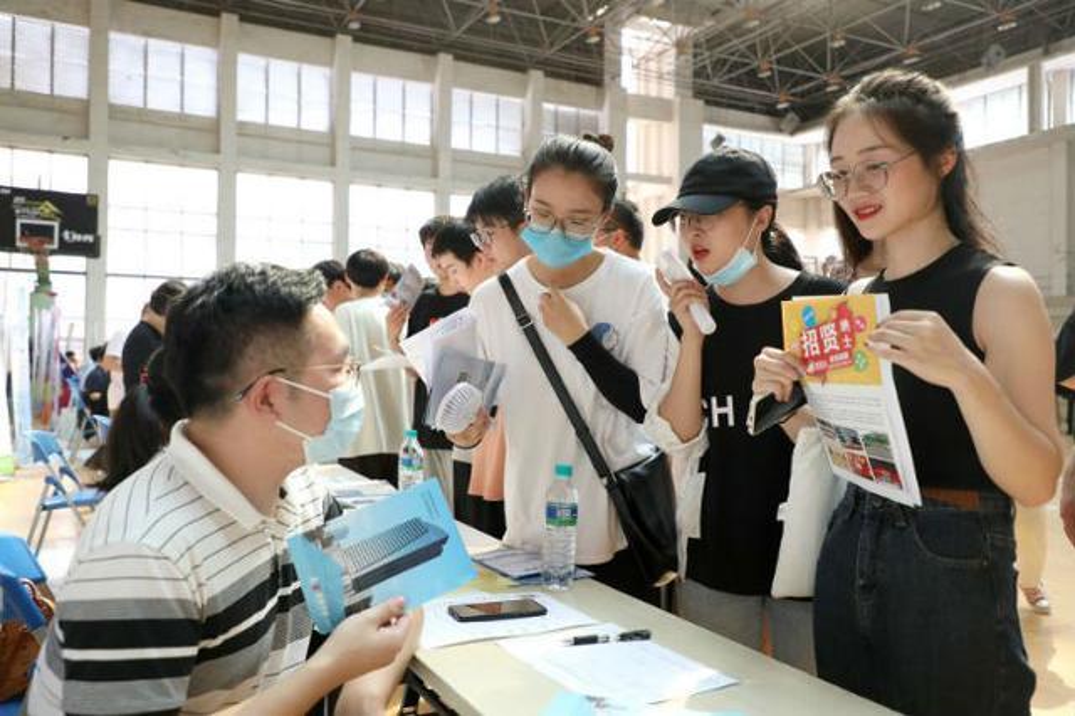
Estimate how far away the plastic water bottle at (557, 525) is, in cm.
182.8
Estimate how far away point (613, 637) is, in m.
1.506
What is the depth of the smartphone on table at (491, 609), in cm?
164.4
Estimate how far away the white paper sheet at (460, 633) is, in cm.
158.7
